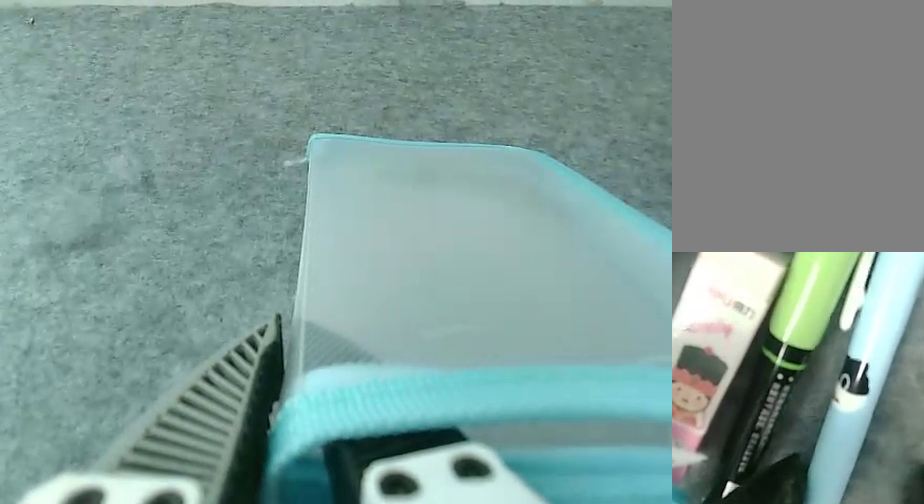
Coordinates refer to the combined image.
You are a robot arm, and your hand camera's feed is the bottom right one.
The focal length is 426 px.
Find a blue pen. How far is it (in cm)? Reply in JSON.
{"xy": [878, 347], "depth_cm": 9.7}
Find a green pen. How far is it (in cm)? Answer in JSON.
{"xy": [822, 261], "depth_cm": 8.6}
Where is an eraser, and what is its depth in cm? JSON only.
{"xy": [702, 357], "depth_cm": 8.9}
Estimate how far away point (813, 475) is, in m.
0.12
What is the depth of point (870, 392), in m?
0.10
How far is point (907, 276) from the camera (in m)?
0.09
